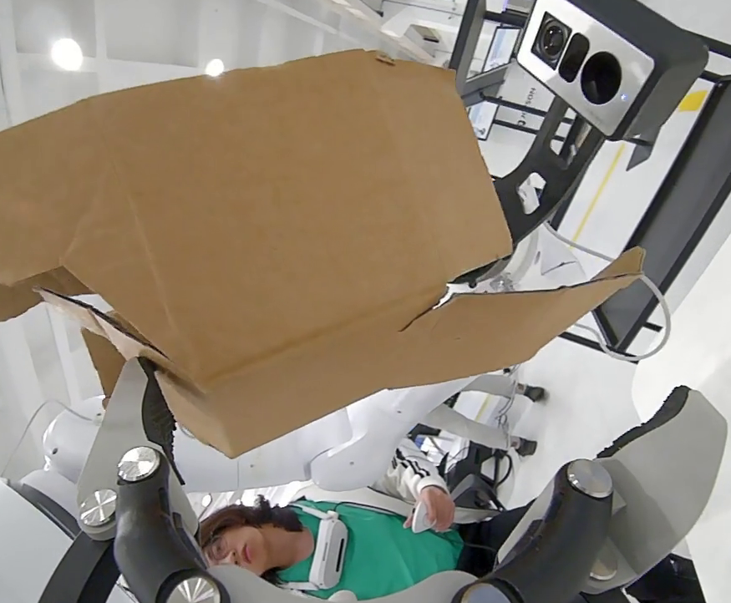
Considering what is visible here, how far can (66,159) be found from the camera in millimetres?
99

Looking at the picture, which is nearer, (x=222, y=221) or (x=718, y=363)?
(x=222, y=221)

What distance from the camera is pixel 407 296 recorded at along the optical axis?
0.119 meters

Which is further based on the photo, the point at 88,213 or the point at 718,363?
the point at 718,363

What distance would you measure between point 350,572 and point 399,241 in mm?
923

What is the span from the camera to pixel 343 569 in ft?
2.660

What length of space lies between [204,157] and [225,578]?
0.322 ft

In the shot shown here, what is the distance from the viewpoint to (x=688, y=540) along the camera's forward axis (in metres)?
0.277

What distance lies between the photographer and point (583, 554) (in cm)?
6.3

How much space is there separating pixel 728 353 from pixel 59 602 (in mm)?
438

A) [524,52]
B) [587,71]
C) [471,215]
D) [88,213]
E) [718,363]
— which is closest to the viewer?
[88,213]

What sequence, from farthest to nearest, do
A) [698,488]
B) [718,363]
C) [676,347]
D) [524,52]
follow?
[676,347] > [718,363] > [524,52] > [698,488]

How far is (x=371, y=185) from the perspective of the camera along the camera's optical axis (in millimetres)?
118

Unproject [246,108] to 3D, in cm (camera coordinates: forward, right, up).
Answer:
(11.4, -3.4, 5.3)

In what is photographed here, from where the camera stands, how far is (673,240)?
93.9 cm

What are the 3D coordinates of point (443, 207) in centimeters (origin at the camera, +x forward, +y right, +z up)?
(12.5, 2.2, 2.7)

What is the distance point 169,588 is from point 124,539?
0.014 m

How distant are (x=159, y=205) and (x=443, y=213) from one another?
0.079 meters

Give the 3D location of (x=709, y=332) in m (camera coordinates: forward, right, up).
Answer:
(0.348, 0.306, -0.028)

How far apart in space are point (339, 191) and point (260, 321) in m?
0.043

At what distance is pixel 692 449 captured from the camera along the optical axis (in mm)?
80

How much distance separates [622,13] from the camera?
0.146 meters

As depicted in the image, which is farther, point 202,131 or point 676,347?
point 676,347
